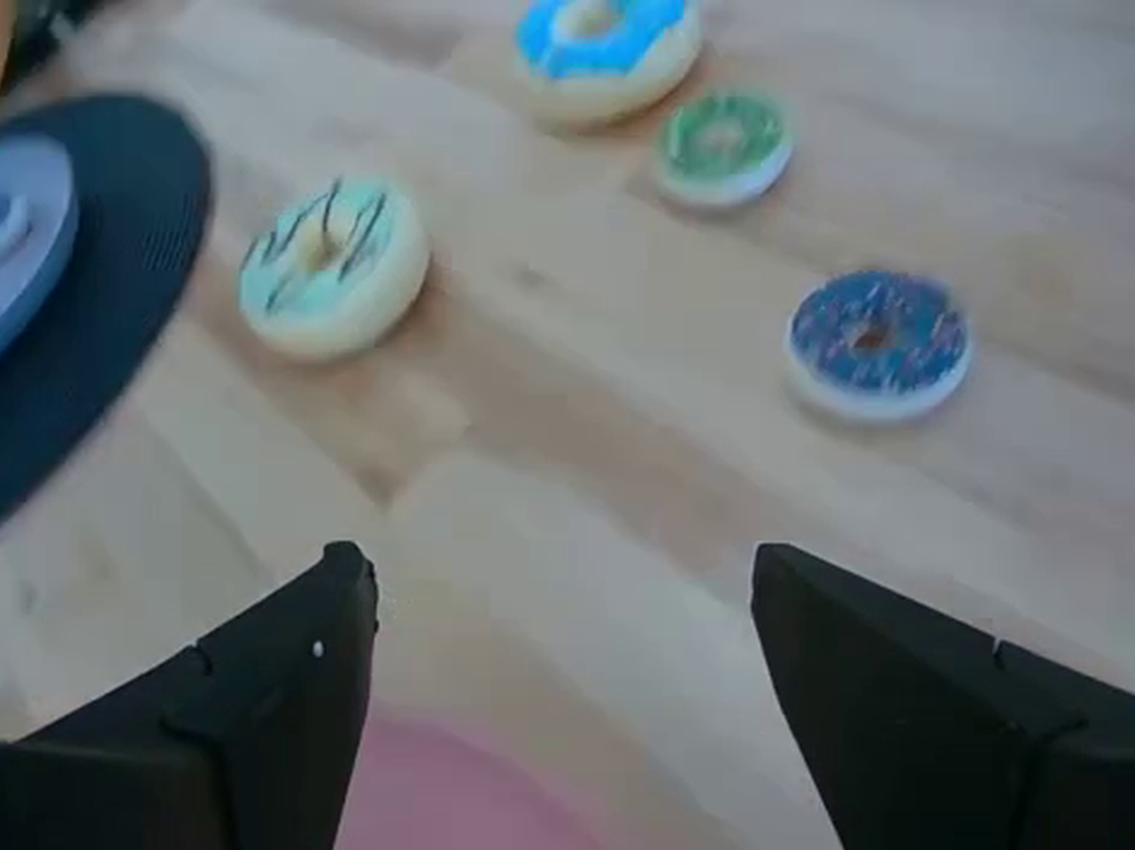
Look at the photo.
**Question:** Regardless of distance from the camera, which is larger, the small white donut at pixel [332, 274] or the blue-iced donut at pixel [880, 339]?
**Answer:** small white donut

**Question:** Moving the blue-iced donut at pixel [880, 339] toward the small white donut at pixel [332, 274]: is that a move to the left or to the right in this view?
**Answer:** left

